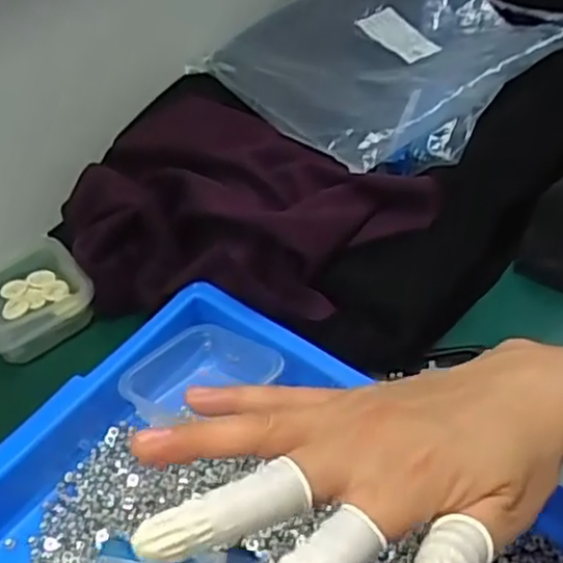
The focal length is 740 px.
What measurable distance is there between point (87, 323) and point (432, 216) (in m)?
0.253

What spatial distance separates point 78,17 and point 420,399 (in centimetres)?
89.3

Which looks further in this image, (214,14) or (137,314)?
(214,14)

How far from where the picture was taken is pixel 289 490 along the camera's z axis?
24.5cm

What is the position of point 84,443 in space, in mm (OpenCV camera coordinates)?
(-123, 101, 461)

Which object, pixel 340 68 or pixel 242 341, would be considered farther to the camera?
pixel 340 68

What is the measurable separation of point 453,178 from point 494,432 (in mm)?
289

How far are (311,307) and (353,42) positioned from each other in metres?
0.269

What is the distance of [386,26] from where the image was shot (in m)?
0.628

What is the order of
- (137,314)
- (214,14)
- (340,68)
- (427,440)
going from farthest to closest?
(214,14) > (340,68) > (137,314) > (427,440)

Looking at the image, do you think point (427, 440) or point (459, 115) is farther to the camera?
point (459, 115)

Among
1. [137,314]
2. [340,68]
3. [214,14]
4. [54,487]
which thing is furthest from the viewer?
[214,14]

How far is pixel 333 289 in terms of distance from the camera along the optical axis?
47.8cm

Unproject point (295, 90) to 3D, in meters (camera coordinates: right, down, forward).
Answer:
(0.011, -0.146, 0.565)

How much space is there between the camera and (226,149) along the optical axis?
0.505m

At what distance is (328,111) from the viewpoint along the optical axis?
0.546m

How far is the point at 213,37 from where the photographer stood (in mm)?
1048

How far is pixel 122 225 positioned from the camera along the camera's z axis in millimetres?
505

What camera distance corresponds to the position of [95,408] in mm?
457

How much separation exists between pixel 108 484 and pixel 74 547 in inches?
1.57

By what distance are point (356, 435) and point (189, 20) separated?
34.24 inches

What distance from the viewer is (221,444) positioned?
0.857 ft

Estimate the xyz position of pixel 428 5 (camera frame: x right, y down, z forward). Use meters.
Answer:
(0.129, -0.243, 0.650)
